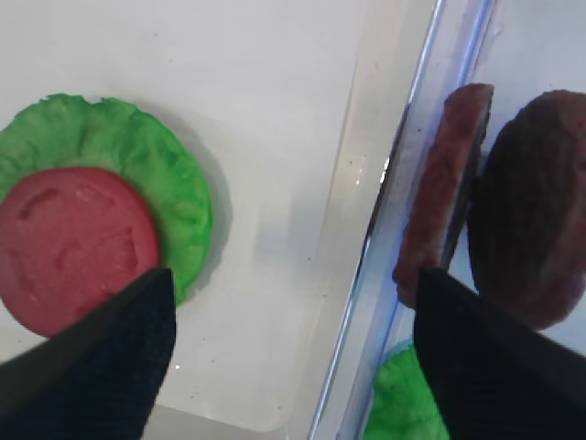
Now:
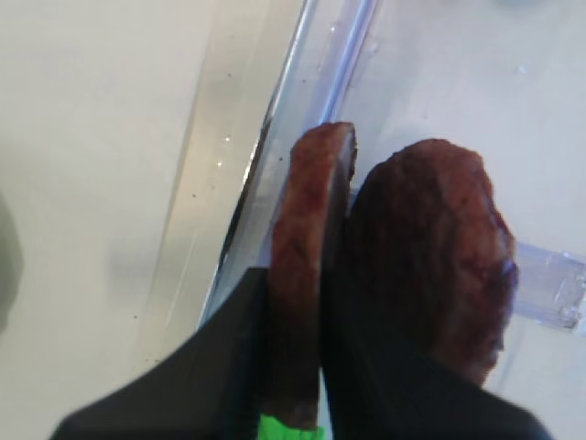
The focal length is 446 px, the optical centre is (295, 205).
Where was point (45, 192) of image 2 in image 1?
[247, 163]
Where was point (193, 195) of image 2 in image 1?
[350, 162]
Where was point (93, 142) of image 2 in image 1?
[280, 125]
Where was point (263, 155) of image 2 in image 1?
[404, 127]
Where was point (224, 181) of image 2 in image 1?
[374, 149]
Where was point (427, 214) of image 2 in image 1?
[551, 144]
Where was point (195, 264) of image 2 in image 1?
[352, 217]
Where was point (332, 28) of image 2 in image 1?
[460, 20]
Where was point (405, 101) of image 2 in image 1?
[528, 72]
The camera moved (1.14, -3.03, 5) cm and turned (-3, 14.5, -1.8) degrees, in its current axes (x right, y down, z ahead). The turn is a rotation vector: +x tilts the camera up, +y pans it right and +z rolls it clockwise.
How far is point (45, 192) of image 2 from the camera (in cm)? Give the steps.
In image 1: (247, 163)
Lens distortion: small
Without the rotation = (247, 163) rotated by (3, -14.5, 1.8) degrees = (128, 132)
Disparity in x = 128 - 45 = 83 px
Pixels from centre = 128 - 295 = -167 px
Depth = (focal length × move right - pixels from centre × move ahead) / disparity = (446 × 1.14 - (-167) × 5) / 83 = (508.44 - (-835)) / 83 = 1343.44 / 83 = 16.2 cm
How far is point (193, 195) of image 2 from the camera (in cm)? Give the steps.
In image 1: (350, 162)
Lens distortion: small
Without the rotation = (350, 162) rotated by (3, -14.5, 1.8) degrees = (238, 138)
Disparity in y = 138 - 195 = -57 px
Pixels from centre = 138 - 205 = -67 px
Depth = (focal length × move down - pixels from centre × move ahead) / disparity = (446 × (-3.03) - (-67) × 5) / (-57) = (-1351.38 - (-335)) / (-57) = -1016.38 / (-57) = 17.8 cm
